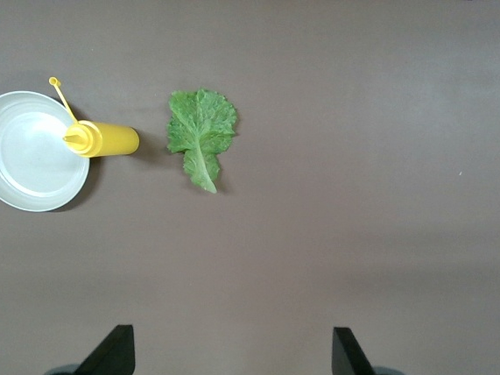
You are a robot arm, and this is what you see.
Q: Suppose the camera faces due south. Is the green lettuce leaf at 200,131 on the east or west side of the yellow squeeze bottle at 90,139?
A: west
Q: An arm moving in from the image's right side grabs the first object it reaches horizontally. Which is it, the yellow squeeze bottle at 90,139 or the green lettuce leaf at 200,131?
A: the green lettuce leaf
